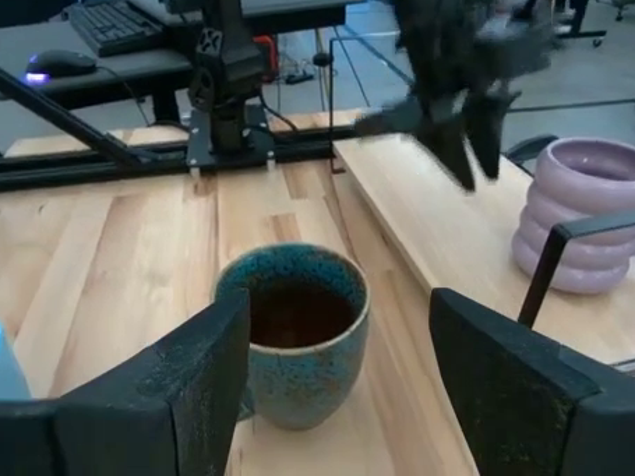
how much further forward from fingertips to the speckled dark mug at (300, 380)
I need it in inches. About 4.6 in.
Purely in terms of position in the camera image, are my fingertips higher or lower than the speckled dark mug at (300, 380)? Higher.
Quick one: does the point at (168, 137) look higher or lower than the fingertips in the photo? Higher.
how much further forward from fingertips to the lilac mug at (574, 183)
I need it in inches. About 8.5 in.
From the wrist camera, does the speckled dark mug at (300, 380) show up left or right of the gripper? Left.
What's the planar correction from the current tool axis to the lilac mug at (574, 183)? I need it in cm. 18.3 cm to the right, then 2.7 cm down.
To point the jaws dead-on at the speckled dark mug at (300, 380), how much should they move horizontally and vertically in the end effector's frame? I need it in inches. 0.5 in to the left, then 4.6 in down.
